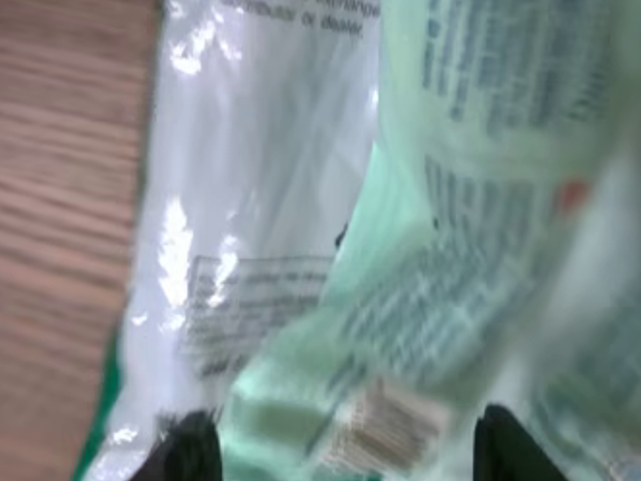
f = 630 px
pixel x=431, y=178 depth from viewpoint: 4.5 inches.
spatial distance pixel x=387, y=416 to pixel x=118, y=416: 2.8 inches.
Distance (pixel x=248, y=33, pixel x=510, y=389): 3.5 inches.
